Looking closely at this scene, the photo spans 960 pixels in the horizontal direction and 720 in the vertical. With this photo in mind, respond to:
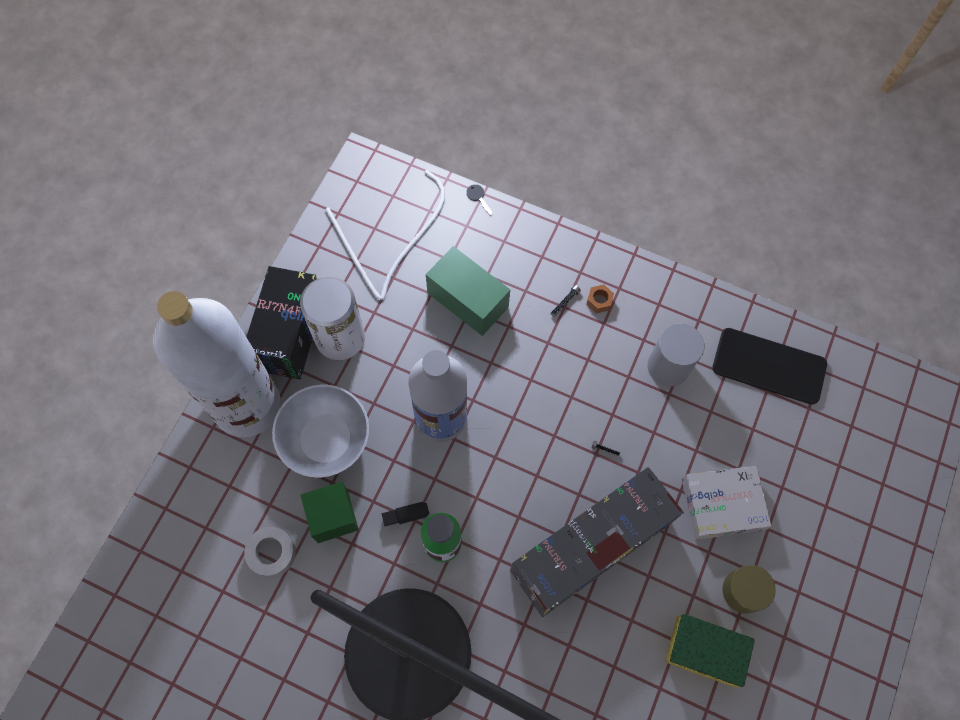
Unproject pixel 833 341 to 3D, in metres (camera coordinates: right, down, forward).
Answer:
(0.473, -0.025, 1.202)

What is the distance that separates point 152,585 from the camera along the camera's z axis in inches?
42.46

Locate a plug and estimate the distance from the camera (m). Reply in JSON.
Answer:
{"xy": [406, 514], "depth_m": 1.094}

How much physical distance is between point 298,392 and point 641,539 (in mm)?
454

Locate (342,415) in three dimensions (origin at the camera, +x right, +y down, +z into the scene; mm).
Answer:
(-176, 71, 1149)

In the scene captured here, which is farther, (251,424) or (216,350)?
(251,424)

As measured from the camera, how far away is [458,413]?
1.066 meters

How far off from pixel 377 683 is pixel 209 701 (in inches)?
7.70

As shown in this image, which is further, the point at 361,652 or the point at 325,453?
the point at 325,453

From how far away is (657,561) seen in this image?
1.096 metres

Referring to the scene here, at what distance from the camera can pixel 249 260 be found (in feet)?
7.199

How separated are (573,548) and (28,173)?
6.204 ft

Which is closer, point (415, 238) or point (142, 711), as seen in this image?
point (142, 711)

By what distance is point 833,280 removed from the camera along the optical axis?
2195 millimetres

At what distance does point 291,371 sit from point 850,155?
5.788 ft

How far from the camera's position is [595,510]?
3.438ft

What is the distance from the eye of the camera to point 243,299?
7.077 ft

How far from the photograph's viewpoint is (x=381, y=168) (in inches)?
50.74
